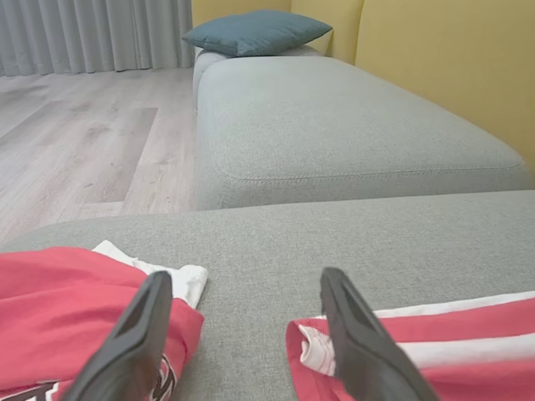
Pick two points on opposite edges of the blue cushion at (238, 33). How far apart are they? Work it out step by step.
Actual size ~ 64.3 cm
Opposite edges: (183, 37), (330, 29)
Apparent size = sqrt((330 - 183)**2 + (37 - 29)**2) = 147 px
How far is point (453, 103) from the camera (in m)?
0.884
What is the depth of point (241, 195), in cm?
58.5
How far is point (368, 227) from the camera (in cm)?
37.4
